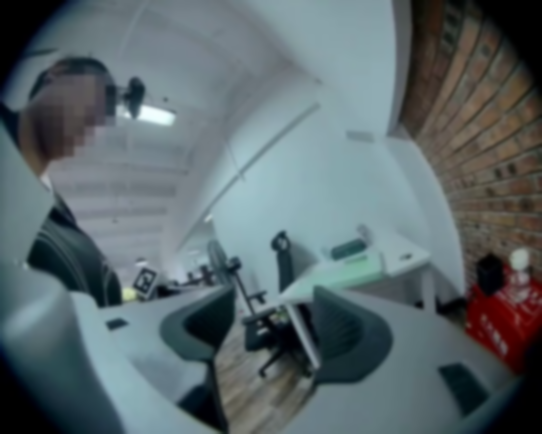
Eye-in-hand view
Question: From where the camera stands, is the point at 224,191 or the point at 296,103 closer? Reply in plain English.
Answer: It's the point at 296,103.

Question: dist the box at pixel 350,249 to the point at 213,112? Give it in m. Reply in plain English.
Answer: Close to 2.65 meters.

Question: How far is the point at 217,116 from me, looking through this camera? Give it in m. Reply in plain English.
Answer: It's 1.84 meters away.

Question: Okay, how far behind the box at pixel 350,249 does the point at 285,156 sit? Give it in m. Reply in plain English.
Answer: Close to 0.46 meters.

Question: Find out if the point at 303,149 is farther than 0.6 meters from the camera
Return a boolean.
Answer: True

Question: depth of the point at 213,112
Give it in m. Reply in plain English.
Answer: I'd say 1.76 meters.

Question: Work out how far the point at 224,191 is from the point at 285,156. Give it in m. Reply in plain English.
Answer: Looks like 1.11 meters.

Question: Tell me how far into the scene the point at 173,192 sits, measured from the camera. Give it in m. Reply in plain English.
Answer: I'd estimate 3.42 meters.

